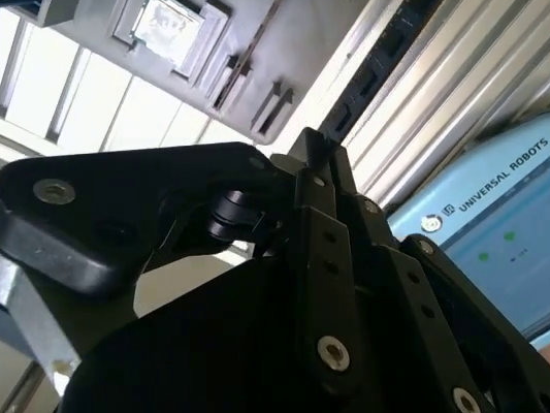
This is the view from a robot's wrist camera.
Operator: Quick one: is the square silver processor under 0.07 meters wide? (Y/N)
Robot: Y
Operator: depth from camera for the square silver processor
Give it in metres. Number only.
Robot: 0.263
